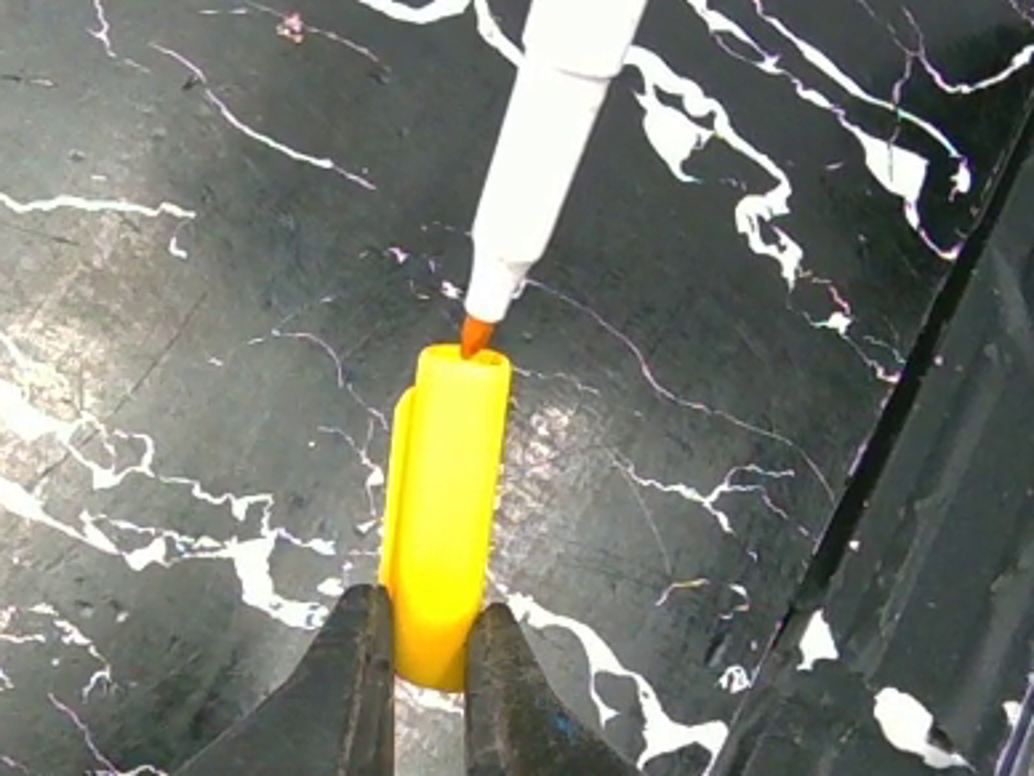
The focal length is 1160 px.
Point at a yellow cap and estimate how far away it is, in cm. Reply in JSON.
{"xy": [449, 422], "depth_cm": 13.0}
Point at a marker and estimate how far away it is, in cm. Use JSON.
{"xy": [542, 161], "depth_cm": 12.4}
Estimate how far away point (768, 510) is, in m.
0.264
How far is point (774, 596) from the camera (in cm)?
26.1
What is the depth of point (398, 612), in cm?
13.5
